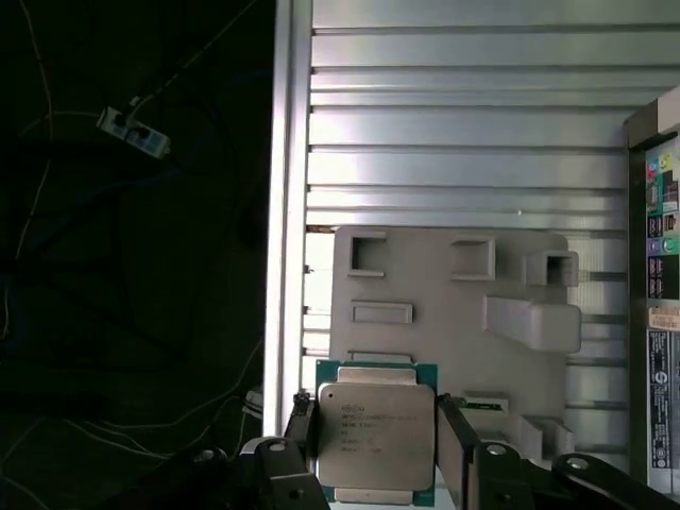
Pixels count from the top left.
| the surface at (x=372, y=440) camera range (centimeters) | 15 |
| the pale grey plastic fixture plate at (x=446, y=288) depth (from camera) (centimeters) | 39 |
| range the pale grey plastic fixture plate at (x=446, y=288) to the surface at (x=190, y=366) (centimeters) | 106 |
